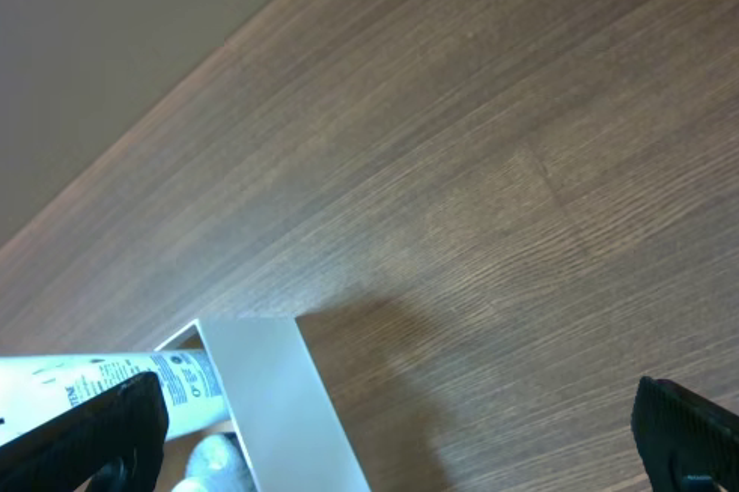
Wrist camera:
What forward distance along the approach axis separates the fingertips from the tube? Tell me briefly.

Approx. 4.4 inches.

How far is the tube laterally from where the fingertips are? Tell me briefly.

Around 7.7 inches to the left.

